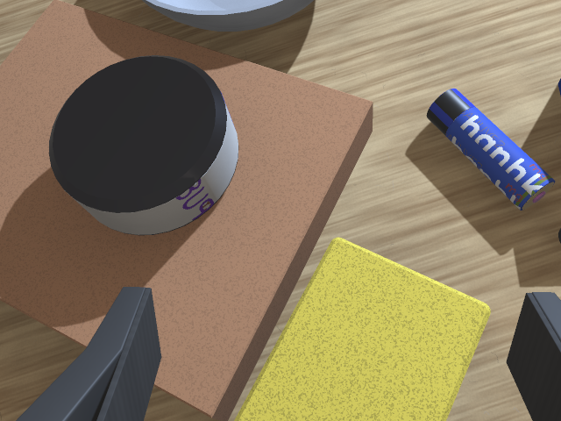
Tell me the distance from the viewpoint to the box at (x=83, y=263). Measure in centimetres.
26.3

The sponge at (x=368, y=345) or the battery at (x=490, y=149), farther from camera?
battery

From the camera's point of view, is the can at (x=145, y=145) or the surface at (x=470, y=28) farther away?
surface at (x=470, y=28)

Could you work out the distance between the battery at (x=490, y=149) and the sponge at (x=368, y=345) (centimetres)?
11.8

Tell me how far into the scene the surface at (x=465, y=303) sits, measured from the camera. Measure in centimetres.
22.5

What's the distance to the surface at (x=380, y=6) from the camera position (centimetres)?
34.2

